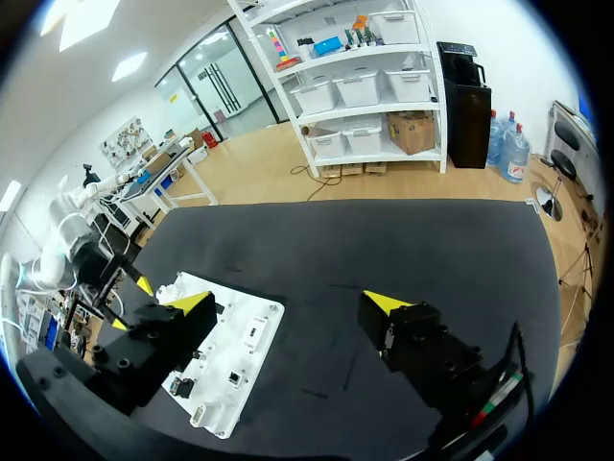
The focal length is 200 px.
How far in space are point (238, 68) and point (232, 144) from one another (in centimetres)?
135.8

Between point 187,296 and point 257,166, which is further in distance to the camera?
point 257,166

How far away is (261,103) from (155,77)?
2.27 meters

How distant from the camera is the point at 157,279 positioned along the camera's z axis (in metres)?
0.46

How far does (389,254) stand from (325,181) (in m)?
1.40

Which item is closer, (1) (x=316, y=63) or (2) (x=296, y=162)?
(1) (x=316, y=63)

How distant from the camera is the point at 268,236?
41.1 centimetres

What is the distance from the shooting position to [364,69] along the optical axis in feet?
3.73

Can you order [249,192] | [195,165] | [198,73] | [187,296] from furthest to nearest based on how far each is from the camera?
1. [195,165]
2. [198,73]
3. [249,192]
4. [187,296]

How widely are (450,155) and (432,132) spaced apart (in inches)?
12.89

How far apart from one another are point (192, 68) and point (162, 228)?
3357mm

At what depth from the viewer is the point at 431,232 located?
0.885 feet

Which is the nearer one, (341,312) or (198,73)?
(341,312)

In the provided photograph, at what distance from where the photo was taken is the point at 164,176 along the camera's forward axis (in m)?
1.48

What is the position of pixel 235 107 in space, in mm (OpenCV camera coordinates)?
(-1021, -1982, 2899)

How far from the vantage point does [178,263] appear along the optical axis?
470 millimetres

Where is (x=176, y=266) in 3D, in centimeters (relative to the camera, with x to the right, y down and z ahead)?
(-32.2, 11.2, 46.9)

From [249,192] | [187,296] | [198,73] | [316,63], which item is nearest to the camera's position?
[187,296]

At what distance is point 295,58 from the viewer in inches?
41.70

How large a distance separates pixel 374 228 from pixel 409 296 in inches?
5.23

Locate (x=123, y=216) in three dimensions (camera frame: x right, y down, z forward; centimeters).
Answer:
(-255.9, -12.3, 219.5)

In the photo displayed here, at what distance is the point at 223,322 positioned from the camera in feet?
0.99

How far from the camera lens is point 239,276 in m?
0.37
